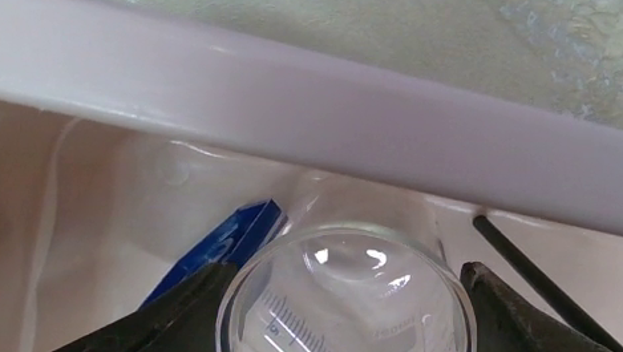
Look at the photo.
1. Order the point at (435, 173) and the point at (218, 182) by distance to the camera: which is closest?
The point at (435, 173).
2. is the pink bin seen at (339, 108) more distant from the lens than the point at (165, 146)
No.
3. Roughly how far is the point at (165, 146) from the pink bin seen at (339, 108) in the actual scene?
~14.6 cm.
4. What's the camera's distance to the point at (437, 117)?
~6.0 cm.
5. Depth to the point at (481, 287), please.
~12.3 cm.
